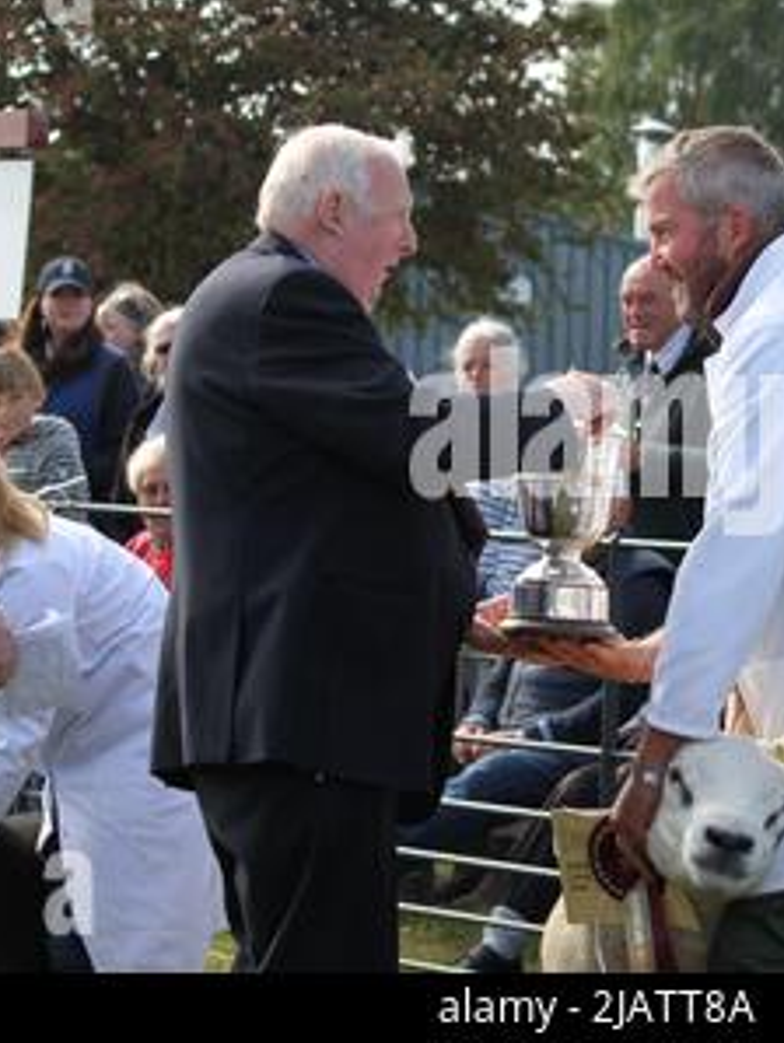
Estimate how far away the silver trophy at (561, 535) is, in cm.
525.0
